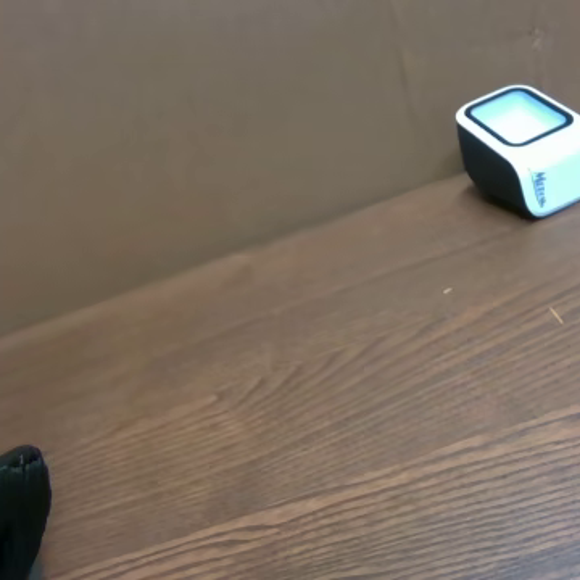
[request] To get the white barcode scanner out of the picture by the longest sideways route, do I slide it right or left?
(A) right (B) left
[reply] (B) left
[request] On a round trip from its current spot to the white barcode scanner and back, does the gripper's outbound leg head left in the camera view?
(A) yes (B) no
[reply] (B) no
